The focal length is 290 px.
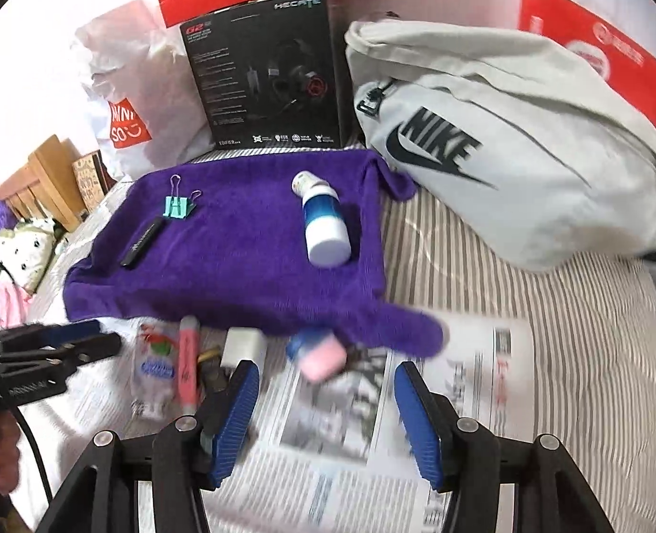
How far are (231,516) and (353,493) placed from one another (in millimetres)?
81

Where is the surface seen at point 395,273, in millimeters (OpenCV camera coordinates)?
(59, 5, 253)

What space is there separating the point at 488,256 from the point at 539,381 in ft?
0.43

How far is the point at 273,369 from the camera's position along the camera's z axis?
20.6cm

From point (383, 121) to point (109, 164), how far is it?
482mm

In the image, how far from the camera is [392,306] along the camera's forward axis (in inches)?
7.32

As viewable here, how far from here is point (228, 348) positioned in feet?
0.64

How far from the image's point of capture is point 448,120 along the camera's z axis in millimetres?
235

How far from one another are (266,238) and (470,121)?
0.739 ft

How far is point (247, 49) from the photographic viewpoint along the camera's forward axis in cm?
29.7

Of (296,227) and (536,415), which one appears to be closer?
(536,415)

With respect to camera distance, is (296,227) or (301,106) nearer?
(296,227)

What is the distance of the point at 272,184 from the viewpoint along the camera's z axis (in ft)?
1.13

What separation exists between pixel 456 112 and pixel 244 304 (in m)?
0.25

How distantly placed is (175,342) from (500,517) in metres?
0.28

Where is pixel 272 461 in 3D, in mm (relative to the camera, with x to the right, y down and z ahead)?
(-38, 129, 161)

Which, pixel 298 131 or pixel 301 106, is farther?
pixel 298 131

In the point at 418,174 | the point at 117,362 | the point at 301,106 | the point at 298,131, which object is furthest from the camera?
the point at 298,131

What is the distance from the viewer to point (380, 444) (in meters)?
0.16

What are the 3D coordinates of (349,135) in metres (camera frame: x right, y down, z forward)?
(0.033, -0.202, 0.419)

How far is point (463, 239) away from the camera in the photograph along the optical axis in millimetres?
271

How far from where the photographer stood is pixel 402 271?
0.25m

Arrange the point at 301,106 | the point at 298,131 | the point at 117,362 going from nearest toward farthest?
1. the point at 117,362
2. the point at 301,106
3. the point at 298,131
